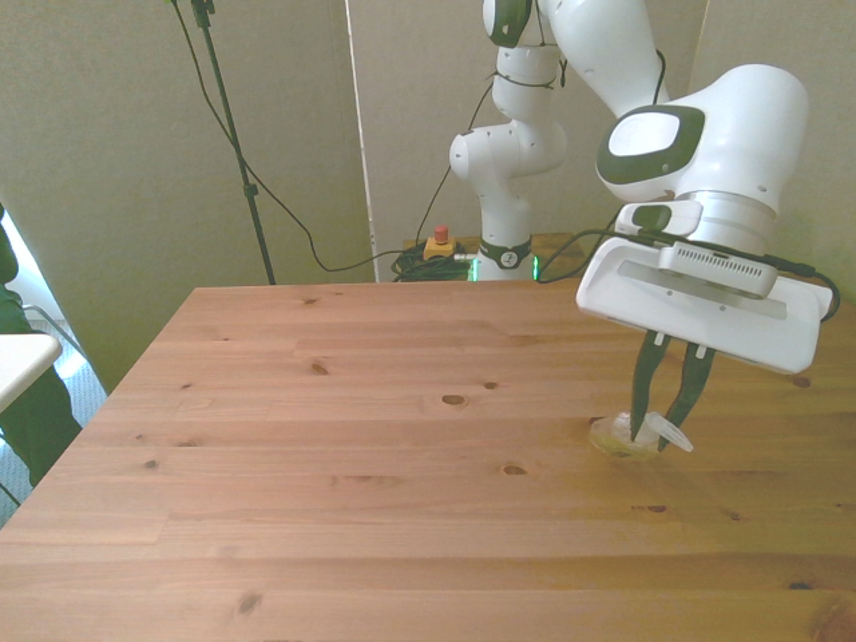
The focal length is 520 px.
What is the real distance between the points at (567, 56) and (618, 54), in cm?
6.0
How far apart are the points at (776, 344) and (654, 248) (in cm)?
12.6
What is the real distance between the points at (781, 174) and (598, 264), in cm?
16.4
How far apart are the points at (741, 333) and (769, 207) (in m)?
0.108
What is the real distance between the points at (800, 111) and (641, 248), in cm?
16.7
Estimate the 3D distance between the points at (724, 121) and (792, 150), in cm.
5.9
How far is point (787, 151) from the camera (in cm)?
43.7
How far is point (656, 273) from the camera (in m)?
0.475
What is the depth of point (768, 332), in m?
0.441
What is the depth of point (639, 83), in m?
0.635
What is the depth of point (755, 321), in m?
0.445
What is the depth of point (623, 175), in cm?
51.1
